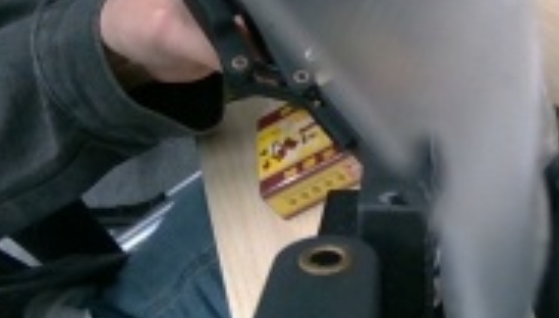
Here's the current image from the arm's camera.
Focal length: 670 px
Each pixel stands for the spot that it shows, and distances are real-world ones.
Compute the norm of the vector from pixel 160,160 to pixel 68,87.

1.272 m

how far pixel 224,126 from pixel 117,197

Estimated: 1.288 m.

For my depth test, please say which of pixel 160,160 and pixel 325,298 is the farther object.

The more distant is pixel 160,160.

